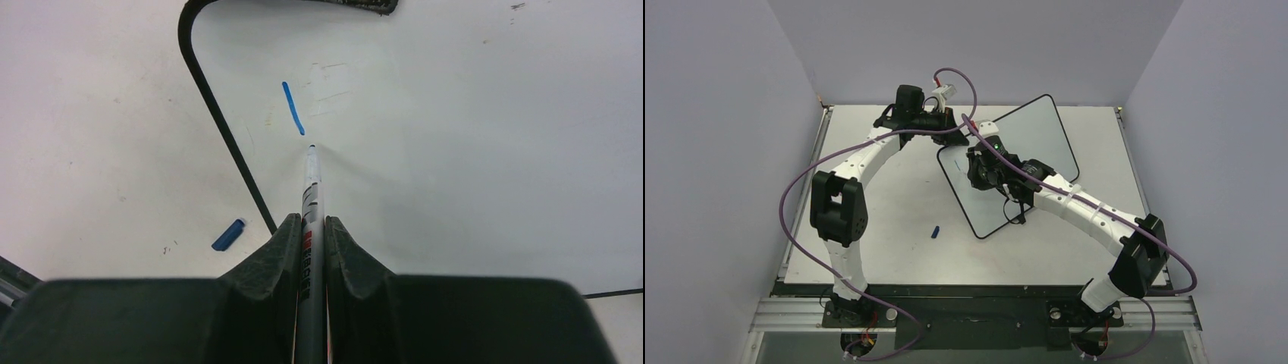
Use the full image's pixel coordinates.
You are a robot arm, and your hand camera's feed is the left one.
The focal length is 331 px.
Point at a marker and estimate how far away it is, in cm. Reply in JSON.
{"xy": [311, 185], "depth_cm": 15.4}
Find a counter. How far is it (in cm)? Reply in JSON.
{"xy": [91, 136], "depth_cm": 40.4}
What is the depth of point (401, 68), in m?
0.174
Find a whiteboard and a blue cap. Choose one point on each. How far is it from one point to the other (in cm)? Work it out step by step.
Whiteboard: at (470, 152), depth: about 22.0 cm
Blue cap: at (228, 234), depth: about 36.0 cm
Offset in the image plane: about 21.5 cm
Depth offset = 36.0 - 22.0 = 14.0 cm
Total distance = sqrt(offset in the image plane^2 + depth offset^2) = sqrt(21.5^2 + 14.0^2) = 25.7 cm
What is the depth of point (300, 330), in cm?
8.9
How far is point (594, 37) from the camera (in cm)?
16.4
